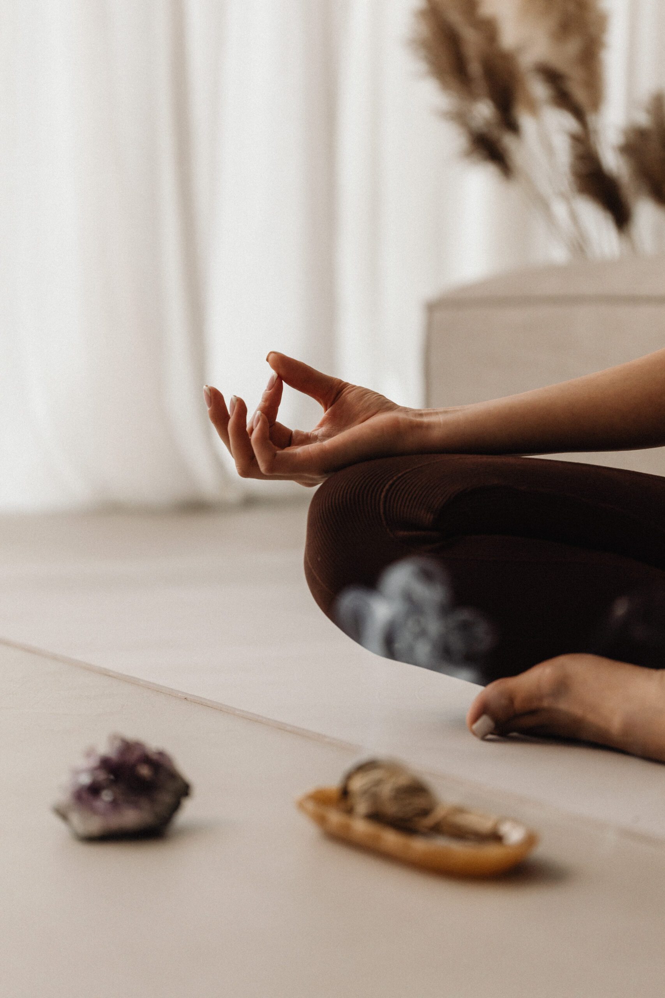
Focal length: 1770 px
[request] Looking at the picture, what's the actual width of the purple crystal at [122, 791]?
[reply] ~73 millimeters
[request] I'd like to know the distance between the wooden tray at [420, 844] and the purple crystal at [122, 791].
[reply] ~169 millimeters
